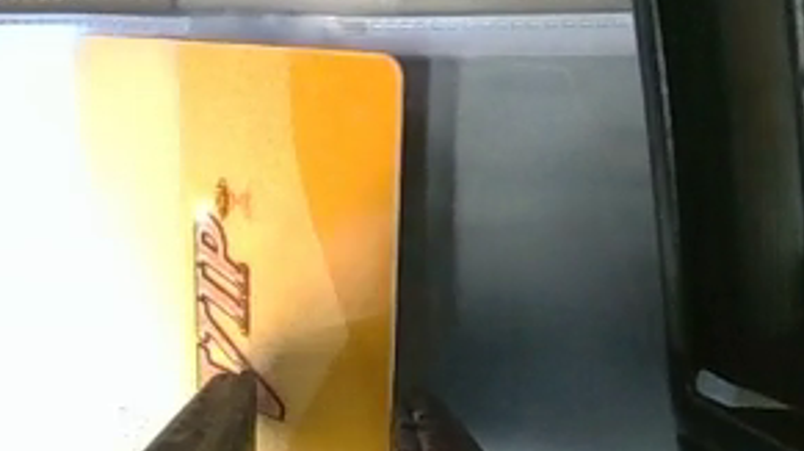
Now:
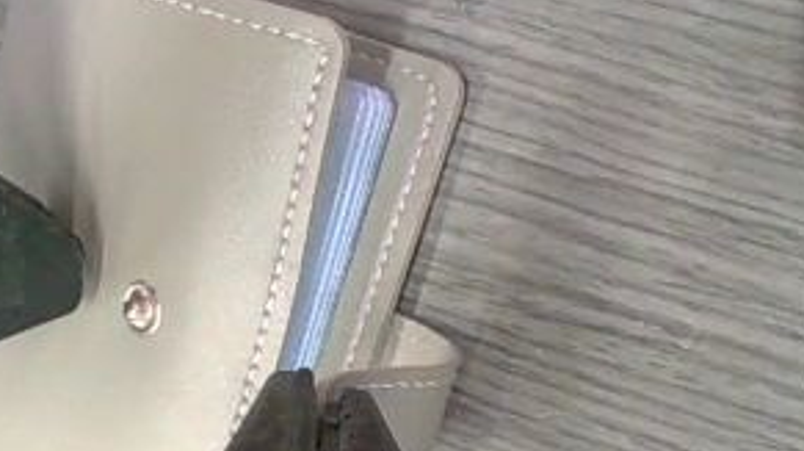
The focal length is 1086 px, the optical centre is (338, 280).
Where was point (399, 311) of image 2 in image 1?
out of view
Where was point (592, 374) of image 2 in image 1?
out of view
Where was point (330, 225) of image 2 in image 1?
out of view
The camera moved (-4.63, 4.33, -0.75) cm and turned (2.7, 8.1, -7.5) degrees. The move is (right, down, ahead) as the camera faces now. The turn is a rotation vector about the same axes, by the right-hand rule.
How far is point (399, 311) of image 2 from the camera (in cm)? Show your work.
In image 1: out of view, so can't triangulate
Estimated depth ≈ 18.2 cm
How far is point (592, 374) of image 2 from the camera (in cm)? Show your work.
In image 1: out of view, so can't triangulate
Estimated depth ≈ 17.2 cm
